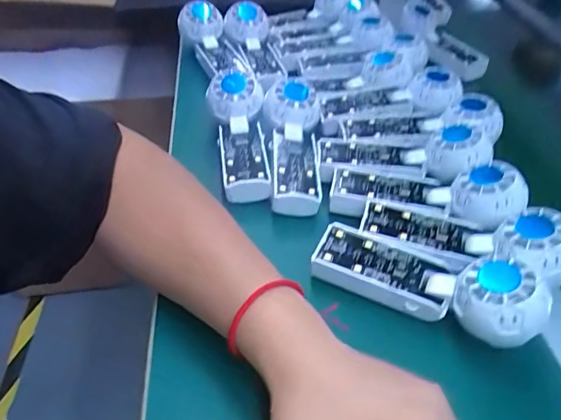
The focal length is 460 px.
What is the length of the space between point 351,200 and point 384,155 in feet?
0.256

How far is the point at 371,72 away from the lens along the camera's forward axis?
1.818ft

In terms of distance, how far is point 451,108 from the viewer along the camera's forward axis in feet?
1.633

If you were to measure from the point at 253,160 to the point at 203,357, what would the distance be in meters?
0.208

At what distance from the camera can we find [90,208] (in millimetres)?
336

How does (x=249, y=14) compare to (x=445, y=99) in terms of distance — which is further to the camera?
(x=249, y=14)

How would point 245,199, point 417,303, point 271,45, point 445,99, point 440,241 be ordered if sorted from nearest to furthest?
point 417,303 → point 440,241 → point 245,199 → point 445,99 → point 271,45

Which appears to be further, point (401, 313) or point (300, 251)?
point (300, 251)

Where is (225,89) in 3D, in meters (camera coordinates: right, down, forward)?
(-0.062, -0.135, 0.517)

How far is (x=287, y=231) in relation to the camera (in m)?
0.453

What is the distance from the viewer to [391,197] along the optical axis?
16.66 inches

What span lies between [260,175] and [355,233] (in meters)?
0.109

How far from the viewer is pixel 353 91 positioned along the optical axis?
0.571m

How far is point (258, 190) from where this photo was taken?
1.443ft

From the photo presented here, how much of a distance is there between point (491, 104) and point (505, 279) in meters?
0.248

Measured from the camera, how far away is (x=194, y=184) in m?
0.371

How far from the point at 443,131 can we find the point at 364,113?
0.100 m

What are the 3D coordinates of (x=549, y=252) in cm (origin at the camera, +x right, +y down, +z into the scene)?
(20.1, 3.2, 34.4)

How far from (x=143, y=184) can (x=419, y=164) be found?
10.48 inches

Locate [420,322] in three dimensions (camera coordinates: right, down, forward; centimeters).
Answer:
(11.0, 8.9, 36.4)

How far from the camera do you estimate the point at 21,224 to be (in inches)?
11.69

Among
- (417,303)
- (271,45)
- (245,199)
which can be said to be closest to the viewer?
(417,303)
